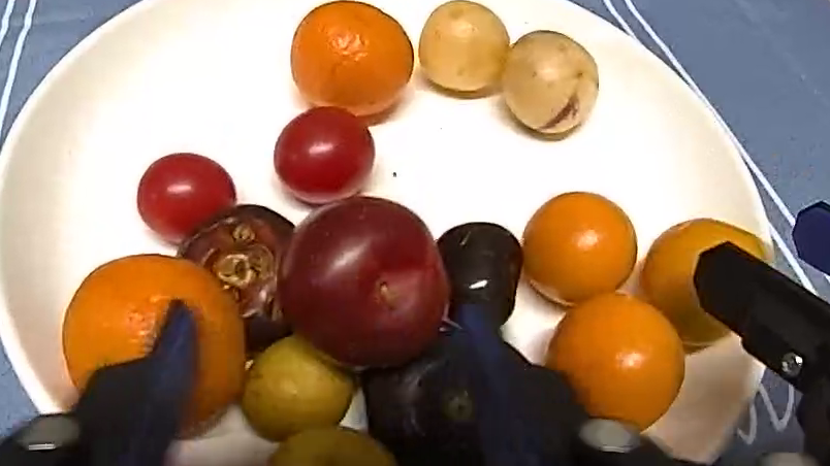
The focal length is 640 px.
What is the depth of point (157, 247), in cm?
19.5
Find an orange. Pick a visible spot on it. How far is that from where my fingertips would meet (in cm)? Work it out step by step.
Where the fingertips would meet: pixel (323, 315), depth ≈ 13.1 cm
Orange: pixel (352, 52), depth ≈ 21.8 cm
Forward = object depth - fingertip depth = 21.8 - 13.1 = 8.7 cm
Right of the fingertips ≈ 1.0 cm
Down from the fingertips ≈ -6.9 cm
Distance = sqrt(forward^2 + right^2 + down^2) = sqrt(8.7^2 + 1.0^2 + (-6.9)^2) = 11.1 cm
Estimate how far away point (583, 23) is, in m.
0.254
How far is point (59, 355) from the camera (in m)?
0.144
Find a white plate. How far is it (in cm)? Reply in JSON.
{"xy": [191, 70], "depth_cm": 24.4}
